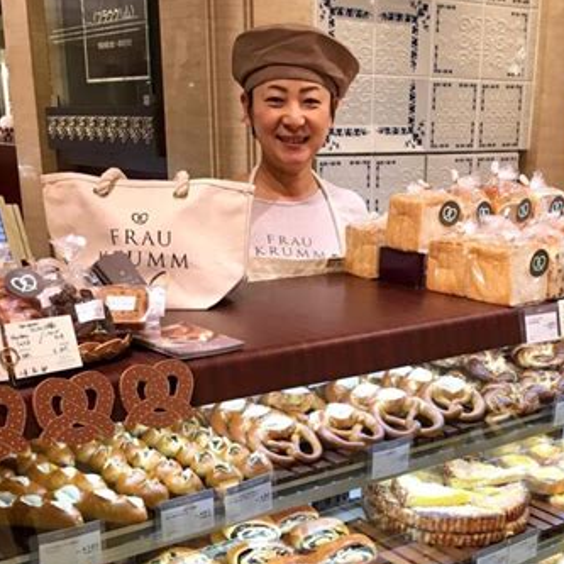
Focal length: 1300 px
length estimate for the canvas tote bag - 0.3 m
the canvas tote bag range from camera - 2.1 m
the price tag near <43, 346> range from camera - 1.8 m
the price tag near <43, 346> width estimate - 0.1 m
